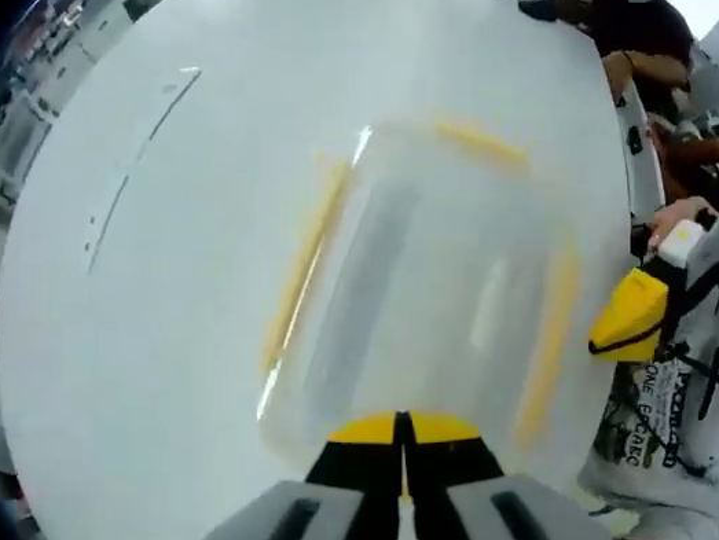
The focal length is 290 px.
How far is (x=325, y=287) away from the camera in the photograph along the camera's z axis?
0.20m

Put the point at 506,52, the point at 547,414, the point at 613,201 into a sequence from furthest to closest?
the point at 506,52, the point at 613,201, the point at 547,414

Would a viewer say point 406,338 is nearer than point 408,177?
Yes

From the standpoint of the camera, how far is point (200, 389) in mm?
190

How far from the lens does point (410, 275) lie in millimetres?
200

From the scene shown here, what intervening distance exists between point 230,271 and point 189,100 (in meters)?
0.23

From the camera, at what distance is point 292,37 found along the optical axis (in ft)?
0.89

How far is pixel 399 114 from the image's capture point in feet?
0.76

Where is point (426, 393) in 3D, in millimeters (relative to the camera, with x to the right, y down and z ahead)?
(44, 85, 182)

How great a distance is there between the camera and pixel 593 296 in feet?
0.62

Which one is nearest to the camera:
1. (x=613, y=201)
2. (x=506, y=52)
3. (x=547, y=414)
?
(x=547, y=414)

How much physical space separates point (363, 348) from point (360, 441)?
4.36 inches

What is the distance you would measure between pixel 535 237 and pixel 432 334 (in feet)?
0.38

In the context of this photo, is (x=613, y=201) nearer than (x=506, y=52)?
Yes

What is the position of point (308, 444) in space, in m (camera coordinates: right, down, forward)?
(-0.040, 0.123, 0.178)

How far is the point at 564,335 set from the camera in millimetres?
183

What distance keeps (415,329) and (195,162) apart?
24.8 centimetres

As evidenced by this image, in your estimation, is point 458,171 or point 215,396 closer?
point 215,396

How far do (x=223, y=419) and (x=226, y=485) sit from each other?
6.3 centimetres

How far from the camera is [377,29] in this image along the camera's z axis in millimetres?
267

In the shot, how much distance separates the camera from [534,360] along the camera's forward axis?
18.1cm

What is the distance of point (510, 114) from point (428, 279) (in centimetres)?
19.3

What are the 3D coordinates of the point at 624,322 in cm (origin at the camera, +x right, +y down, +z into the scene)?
(12.0, 2.4, 9.0)
